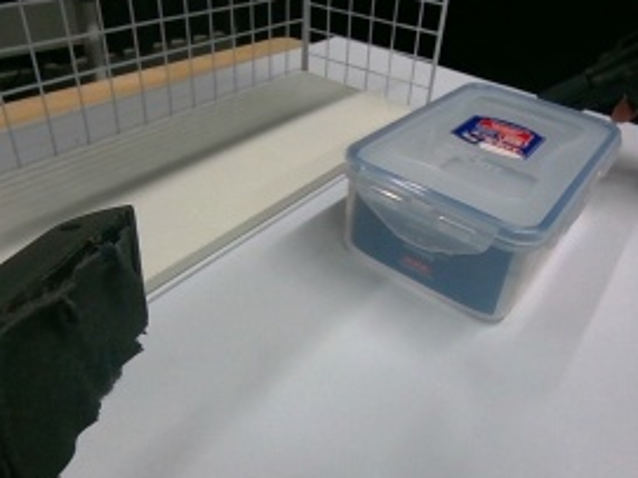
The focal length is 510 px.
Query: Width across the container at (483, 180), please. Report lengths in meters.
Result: around 0.129 meters
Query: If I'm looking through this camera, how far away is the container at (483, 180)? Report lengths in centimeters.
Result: around 29.6 centimeters
